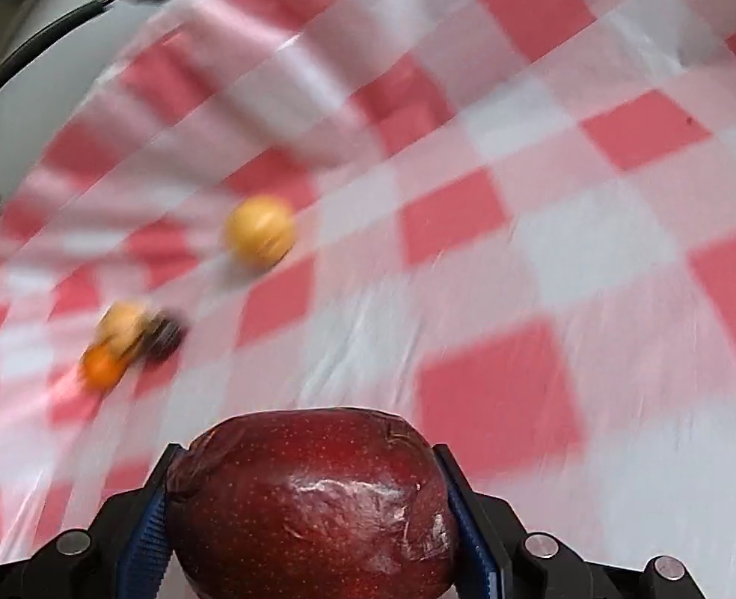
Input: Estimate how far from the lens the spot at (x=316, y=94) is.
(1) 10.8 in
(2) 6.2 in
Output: 1
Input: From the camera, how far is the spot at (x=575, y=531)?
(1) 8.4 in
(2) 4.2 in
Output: 2
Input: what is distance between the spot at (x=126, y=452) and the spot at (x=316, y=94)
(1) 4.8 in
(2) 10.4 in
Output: 2
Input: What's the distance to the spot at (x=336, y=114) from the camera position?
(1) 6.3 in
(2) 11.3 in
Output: 2
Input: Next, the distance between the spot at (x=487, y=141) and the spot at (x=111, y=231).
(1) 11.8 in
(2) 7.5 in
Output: 1
